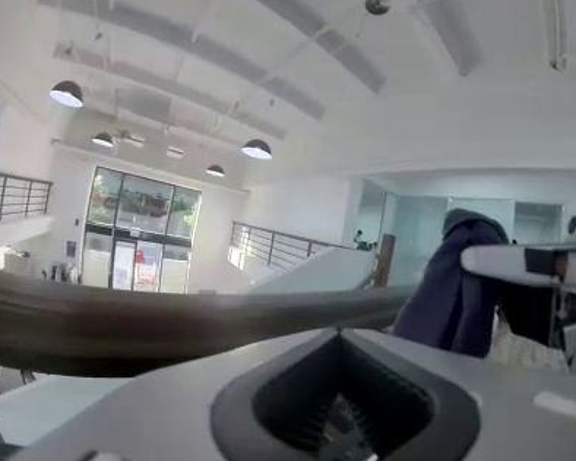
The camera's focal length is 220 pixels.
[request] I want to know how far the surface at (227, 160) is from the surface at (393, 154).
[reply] 549.5 cm
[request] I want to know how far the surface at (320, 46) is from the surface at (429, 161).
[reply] 205.1 cm
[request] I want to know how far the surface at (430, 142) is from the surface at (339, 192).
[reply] 174.8 cm
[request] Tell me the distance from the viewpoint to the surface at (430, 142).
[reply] 230.1 cm
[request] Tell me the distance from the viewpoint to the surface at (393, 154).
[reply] 275.6 cm
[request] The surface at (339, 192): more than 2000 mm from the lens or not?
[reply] yes
